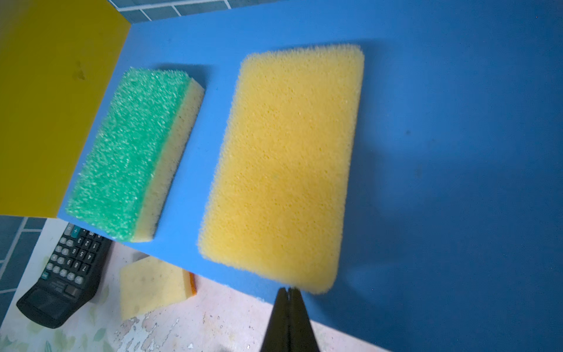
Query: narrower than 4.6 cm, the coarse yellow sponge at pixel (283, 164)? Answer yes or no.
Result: no
